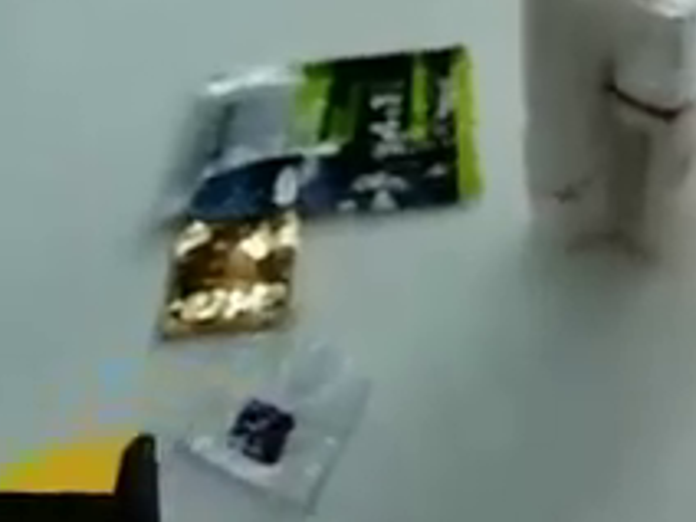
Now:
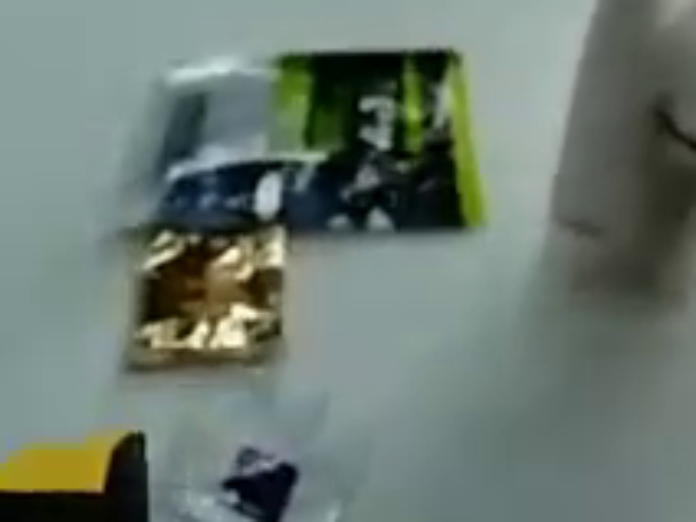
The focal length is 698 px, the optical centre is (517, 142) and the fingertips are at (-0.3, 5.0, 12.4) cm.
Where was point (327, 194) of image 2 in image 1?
[338, 182]
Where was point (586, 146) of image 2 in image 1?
[545, 116]
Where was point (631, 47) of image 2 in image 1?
[565, 19]
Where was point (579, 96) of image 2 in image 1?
[528, 70]
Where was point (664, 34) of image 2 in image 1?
[587, 1]
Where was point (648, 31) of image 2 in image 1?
[572, 0]
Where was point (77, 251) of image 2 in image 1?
[119, 244]
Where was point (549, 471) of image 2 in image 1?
[529, 415]
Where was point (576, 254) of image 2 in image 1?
[562, 220]
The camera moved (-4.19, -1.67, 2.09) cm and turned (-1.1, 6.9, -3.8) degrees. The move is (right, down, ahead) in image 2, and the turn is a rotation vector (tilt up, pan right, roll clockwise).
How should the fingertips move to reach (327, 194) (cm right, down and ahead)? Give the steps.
In image 1: (338, 182)
Lens distortion: small
With the camera's turn undone = (338, 182) rotated by (1.1, -6.9, 3.8) degrees = (243, 155)
Disparity in x = 243 - 327 = -84 px
Pixels from centre = 243 - 517 = -274 px
Depth = (focal length · move right - pixels from centre · move ahead) / disparity = (698 · (-4.19) - (-274) · 2.09) / (-84) = (-2924.62 - (-572.66)) / (-84) = -2351.96 / (-84) = 28.0 cm
Right of the camera ≈ -7.9 cm
Down from the camera ≈ 2.2 cm
Offset = (right, down, depth) - fingertips = (-7.9, 2.2, 28.0) - (-0.3, 5.0, 12.4) = (-7.6, -2.8, 15.6) cm
Would closing now pinch that exact spot? no
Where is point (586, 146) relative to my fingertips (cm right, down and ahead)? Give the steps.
In image 1: (545, 116)
Lens distortion: small
With the camera's turn undone = (545, 116) rotated by (1.1, -6.9, 3.8) degrees = (463, 102)
Disparity in x = 463 - 586 = -123 px
Pixels from centre = 463 - 517 = -54 px
Depth = (focal length · move right - pixels from centre · move ahead) / disparity = (698 · (-4.19) - (-54) · 2.09) / (-123) = (-2924.62 - (-112.86)) / (-123) = -2811.76 / (-123) = 22.9 cm
Right of the camera = (x - centre x) · depth / focal length = (586 - 517) · 22.9 / 698 = 2.3 cm
Down from the camera = (y - centre y) · depth / focal length = (146 - 142) · 22.9 / 698 = 0.1 cm
Offset = (right, down, depth) - fingertips = (2.3, 0.1, 22.9) - (-0.3, 5.0, 12.4) = (2.6, -4.9, 10.5) cm
Would closing now pinch that exact spot? no
